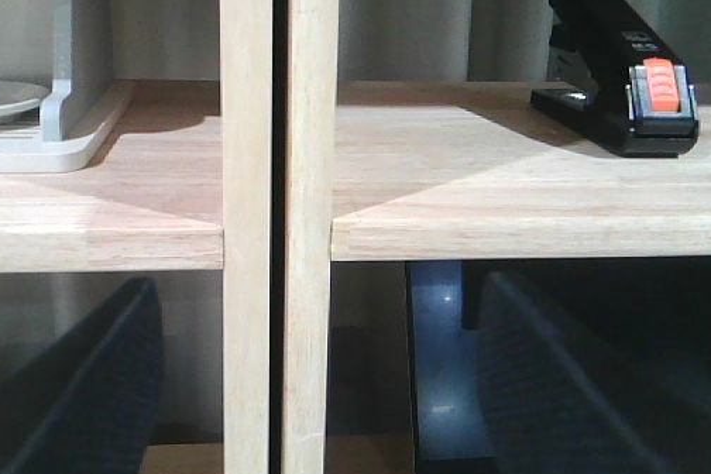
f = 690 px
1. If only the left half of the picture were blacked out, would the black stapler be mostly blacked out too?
no
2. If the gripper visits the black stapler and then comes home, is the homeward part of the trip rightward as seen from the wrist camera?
no
